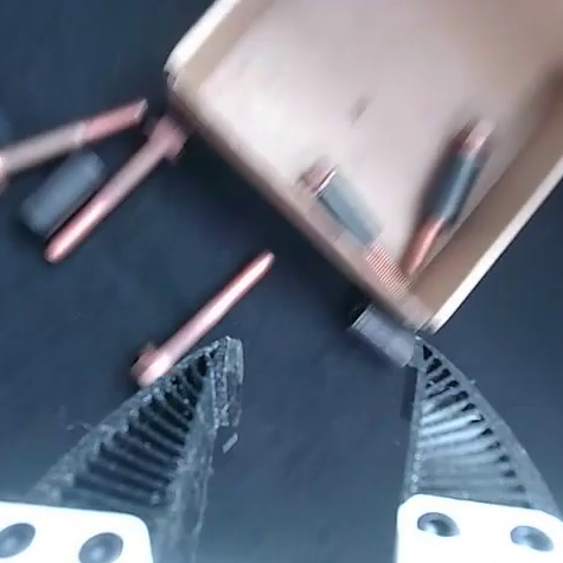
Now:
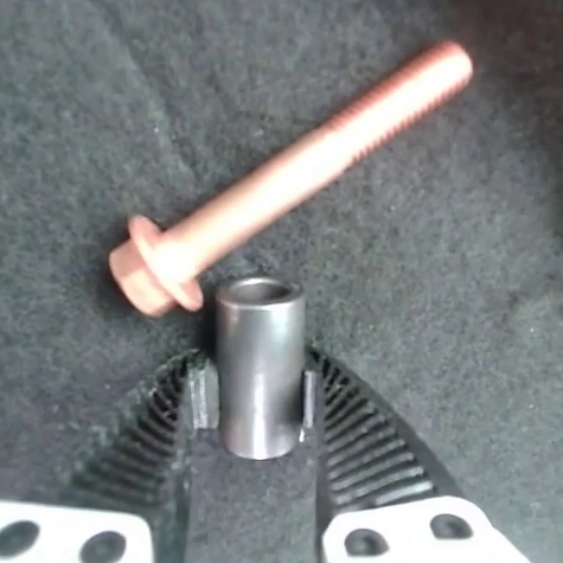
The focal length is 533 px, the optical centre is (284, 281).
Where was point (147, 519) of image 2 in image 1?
on the gripper
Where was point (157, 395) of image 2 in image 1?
on the gripper
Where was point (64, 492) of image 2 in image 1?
on the gripper
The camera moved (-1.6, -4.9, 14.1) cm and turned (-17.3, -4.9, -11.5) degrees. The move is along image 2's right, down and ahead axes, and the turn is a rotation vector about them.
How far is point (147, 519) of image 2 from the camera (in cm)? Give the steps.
In image 1: it moves with the camera, so can't triangulate
Estimated depth ≈ 8.1 cm
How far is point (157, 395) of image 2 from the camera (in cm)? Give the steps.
In image 1: it moves with the camera, so can't triangulate
Estimated depth ≈ 10.8 cm
